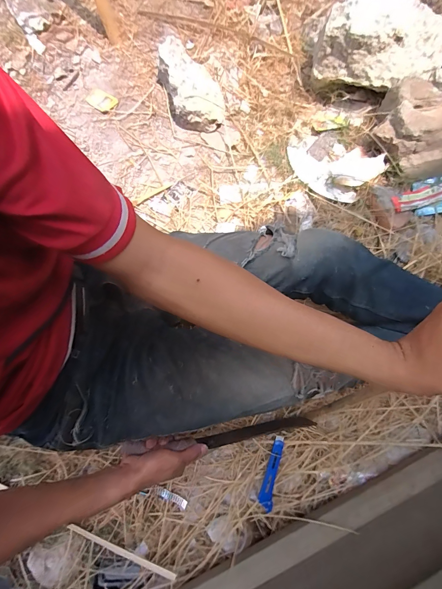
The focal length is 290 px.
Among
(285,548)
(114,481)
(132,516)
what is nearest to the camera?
(114,481)

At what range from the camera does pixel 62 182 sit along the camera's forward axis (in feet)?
0.777

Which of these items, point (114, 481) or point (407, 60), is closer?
point (114, 481)

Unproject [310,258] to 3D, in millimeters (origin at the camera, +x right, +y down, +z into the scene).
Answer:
(152, -60, 496)

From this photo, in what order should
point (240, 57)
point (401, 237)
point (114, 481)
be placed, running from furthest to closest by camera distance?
point (240, 57), point (401, 237), point (114, 481)

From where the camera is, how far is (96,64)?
1.044m

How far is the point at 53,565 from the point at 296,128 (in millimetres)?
1319

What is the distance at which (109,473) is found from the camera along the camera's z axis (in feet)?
1.463

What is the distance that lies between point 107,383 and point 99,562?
0.505 m

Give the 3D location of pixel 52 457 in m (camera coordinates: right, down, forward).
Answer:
(-0.396, 0.383, 0.682)

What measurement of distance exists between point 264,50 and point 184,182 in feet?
1.798

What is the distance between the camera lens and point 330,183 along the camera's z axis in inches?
34.85

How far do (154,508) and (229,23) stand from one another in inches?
59.06

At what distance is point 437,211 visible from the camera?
0.820m

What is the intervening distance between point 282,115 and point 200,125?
0.889ft

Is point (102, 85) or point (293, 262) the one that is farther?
point (102, 85)

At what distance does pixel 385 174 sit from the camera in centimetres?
84.2

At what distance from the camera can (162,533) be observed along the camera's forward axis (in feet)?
2.081

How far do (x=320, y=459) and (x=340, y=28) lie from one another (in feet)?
3.562

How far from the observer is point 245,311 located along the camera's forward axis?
0.972 ft

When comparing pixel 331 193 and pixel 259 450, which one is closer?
pixel 259 450

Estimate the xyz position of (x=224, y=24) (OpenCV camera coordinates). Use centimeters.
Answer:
(1.2, -94.6, 104.9)

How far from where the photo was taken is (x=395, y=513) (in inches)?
20.96
